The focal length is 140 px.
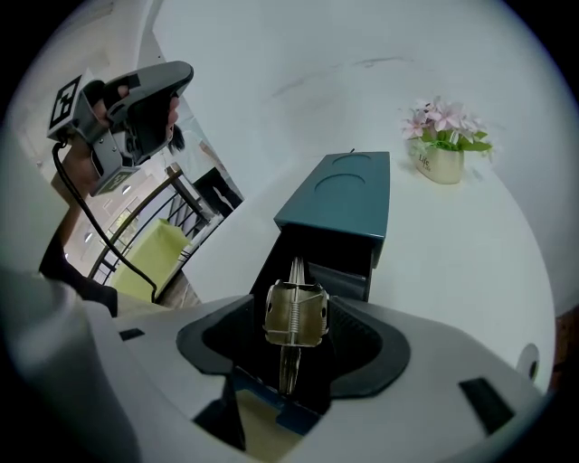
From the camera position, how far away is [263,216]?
371 millimetres

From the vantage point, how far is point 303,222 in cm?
17.7

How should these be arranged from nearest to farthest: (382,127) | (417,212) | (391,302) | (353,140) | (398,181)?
(391,302)
(417,212)
(398,181)
(382,127)
(353,140)

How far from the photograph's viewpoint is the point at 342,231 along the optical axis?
15.2 cm

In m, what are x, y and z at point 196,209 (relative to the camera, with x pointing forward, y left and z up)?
(1.782, 1.410, 0.306)

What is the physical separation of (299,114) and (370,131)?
0.843 ft

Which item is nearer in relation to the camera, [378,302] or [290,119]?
[378,302]

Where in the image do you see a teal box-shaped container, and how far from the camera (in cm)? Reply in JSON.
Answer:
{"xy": [345, 193], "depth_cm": 18.9}

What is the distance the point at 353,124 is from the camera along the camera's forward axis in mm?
355

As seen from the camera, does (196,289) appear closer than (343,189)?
No

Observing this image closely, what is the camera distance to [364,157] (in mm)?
242

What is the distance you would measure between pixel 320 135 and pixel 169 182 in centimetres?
200.5

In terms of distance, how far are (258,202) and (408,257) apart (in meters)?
0.42

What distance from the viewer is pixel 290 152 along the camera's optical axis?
56.7cm

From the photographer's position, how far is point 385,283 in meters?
0.16

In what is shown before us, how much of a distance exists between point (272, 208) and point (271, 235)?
104 mm

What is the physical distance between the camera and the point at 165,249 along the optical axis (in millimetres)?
1132

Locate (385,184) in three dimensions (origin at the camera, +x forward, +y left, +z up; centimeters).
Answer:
(17.5, -14.1, 6.7)
